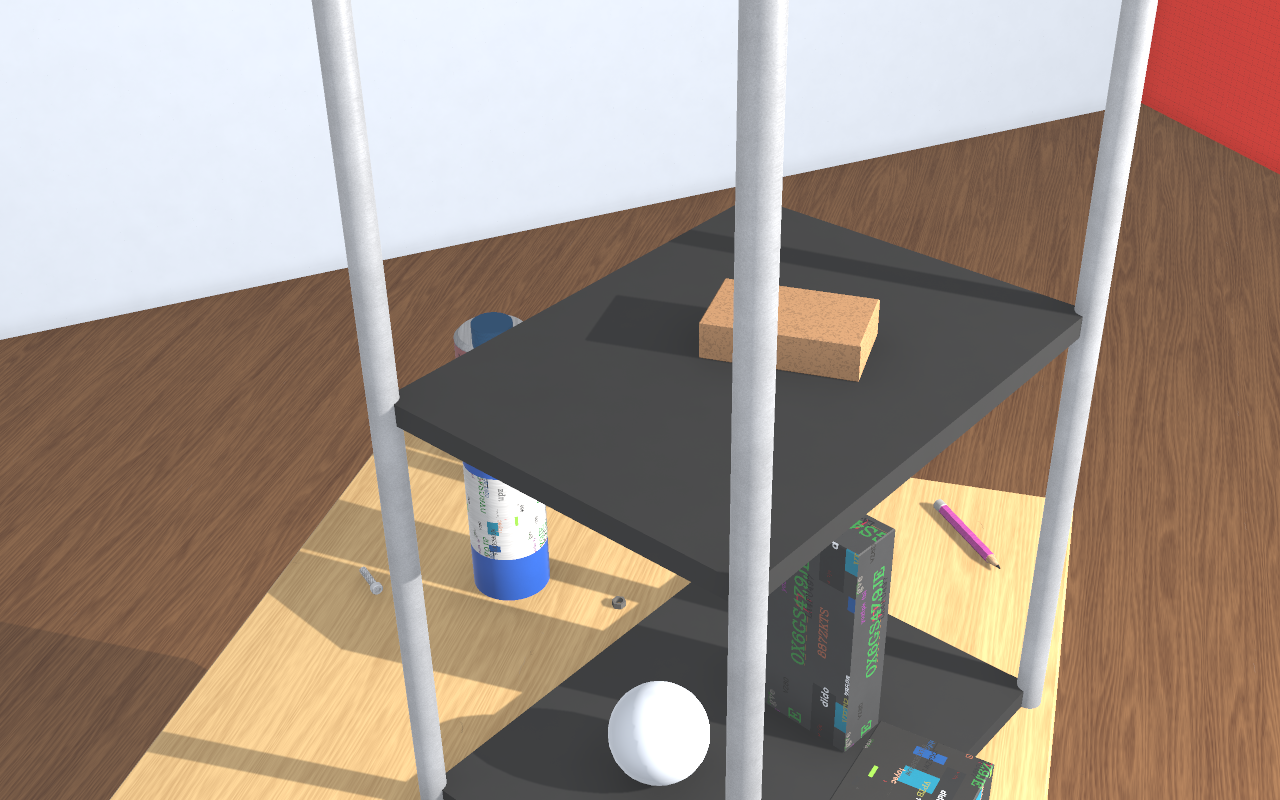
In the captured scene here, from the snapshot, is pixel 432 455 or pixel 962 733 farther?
pixel 432 455

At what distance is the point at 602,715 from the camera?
1.062 metres

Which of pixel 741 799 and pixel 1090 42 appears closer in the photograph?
pixel 741 799

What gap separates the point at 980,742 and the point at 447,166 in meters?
2.622

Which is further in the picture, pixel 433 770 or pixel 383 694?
pixel 383 694

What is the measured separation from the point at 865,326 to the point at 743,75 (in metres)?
0.314

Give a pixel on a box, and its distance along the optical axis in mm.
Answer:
[803, 331], 855 mm

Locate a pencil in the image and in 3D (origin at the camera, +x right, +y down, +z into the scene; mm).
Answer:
(965, 532), at (262, 107, 1238)

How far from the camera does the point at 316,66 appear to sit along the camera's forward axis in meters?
3.224

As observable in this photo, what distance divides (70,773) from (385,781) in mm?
1353

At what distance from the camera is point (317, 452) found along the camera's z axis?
286.3cm

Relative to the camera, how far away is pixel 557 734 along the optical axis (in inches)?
41.26

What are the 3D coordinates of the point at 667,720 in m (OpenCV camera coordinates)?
(0.017, 0.203, 0.971)

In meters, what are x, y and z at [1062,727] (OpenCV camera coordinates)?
(0.614, 0.476, 2.233)

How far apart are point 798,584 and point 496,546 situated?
0.272 m

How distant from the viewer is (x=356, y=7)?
3197 mm

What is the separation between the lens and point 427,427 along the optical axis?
832 millimetres

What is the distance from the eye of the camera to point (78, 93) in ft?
10.019

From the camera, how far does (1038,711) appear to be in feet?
3.538
